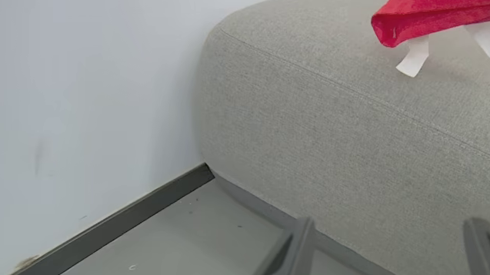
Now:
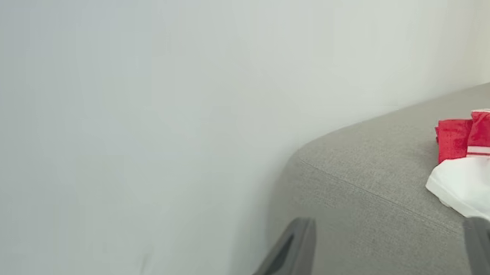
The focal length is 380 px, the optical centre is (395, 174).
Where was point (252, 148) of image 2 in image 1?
[162, 18]
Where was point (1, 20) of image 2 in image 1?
out of view
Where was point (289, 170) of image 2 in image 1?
[211, 46]
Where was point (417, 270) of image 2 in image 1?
[363, 160]
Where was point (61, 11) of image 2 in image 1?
out of view
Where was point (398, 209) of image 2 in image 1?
[341, 90]
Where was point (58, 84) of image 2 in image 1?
out of view
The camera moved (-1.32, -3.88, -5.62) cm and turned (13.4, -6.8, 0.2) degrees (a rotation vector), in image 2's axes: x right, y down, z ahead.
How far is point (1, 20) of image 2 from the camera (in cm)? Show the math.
In image 1: out of view, so can't triangulate
Estimated depth ≈ 30.9 cm
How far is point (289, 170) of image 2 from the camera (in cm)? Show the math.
In image 1: (211, 46)
Lens distortion: small
Corrected for the turn = (211, 46) rotated by (-13.4, 6.8, -0.2) degrees = (271, 143)
Disparity in y = 143 - 170 = -27 px
Pixels from centre = 143 - 174 = -31 px
Depth = (focal length * move down - pixels from centre * move ahead) / disparity = (380 * (-3.88) - (-31) * (-5.62)) / (-27) = (-1474.4 - 174.22) / (-27) = -1648.62 / (-27) = 61.1 cm
